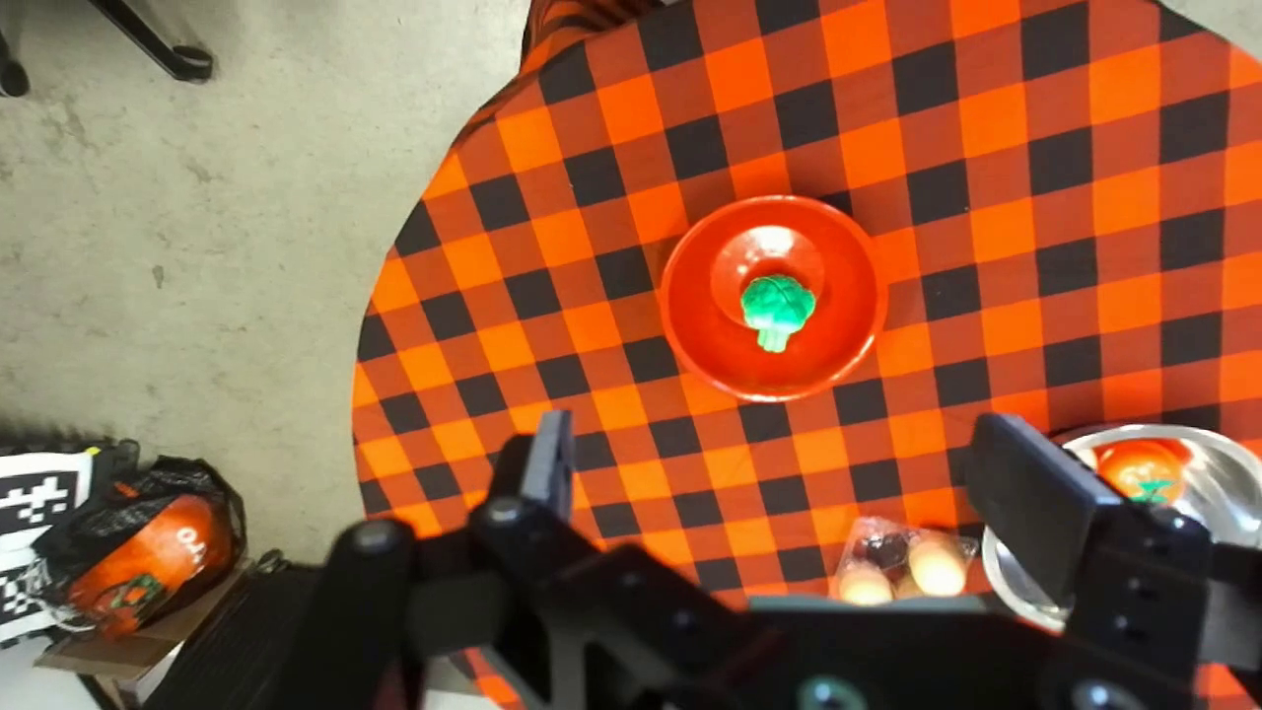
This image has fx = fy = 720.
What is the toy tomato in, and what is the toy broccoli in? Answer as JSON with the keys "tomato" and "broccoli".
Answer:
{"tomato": "shiny metal bowl", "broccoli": "red bowl"}
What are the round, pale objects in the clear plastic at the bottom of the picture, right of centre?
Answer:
They look like eggs in a clear plastic package.
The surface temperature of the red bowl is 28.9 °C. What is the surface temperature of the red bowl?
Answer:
The surface temperature of the red bowl is 28.9 °C.
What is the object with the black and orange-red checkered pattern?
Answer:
It is a checkered tablecloth.
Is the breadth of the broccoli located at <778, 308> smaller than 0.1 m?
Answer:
Yes.
